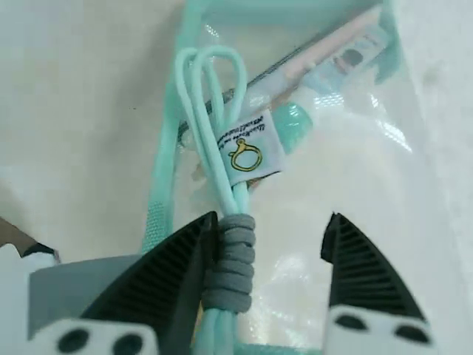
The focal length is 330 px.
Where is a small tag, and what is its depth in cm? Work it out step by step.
Position in the image: (250, 151)
Opposite edges: (222, 157), (278, 138)
Span in the image = √((278 - 222)² + (157 - 138)²) = 59 px
Physical span ≈ 2.4 cm
Distance = focal length · physical span / span in the image = 330 · 2.4 / 59 = 13.4 cm
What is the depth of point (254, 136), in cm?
13.5
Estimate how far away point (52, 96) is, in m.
0.230
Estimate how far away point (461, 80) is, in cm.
21.3
